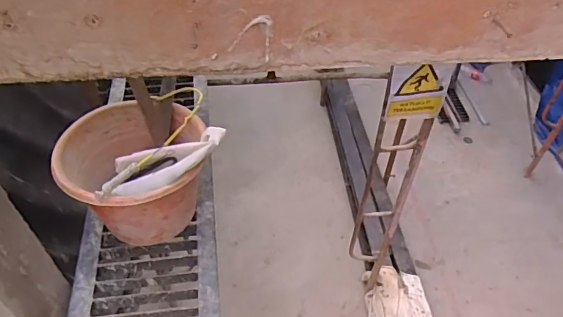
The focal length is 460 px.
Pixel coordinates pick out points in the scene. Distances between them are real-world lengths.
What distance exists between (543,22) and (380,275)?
2418 mm

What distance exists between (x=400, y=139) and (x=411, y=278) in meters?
0.85

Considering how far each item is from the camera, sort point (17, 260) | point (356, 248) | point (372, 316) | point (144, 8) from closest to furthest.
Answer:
point (144, 8) < point (17, 260) < point (372, 316) < point (356, 248)

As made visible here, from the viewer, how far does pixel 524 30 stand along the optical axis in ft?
1.31

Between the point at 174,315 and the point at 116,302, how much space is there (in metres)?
0.12

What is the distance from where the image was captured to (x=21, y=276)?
0.75 metres

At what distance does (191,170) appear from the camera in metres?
0.80

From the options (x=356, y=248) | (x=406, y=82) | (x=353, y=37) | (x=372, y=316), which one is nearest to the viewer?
(x=353, y=37)

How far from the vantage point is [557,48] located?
0.42 metres

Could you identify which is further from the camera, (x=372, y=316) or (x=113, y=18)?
(x=372, y=316)

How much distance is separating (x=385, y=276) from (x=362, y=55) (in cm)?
243.1

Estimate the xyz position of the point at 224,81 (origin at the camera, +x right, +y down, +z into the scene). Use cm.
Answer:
(-18.5, -25.2, 149.8)

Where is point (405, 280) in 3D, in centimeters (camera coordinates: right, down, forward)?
(72.9, 71.8, 269.0)

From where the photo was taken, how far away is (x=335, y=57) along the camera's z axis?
405 millimetres

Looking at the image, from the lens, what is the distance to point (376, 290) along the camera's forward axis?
263.6 centimetres

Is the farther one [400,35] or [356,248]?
[356,248]

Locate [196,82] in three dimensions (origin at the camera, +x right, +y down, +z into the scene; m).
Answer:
(-0.248, -0.221, 1.338)

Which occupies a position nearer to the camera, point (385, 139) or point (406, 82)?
point (406, 82)

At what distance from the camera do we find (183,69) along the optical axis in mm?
394

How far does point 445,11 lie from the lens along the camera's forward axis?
38.3 cm

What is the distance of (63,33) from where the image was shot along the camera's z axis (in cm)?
35.9

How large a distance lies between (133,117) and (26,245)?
31.6 centimetres

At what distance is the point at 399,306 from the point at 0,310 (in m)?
2.23
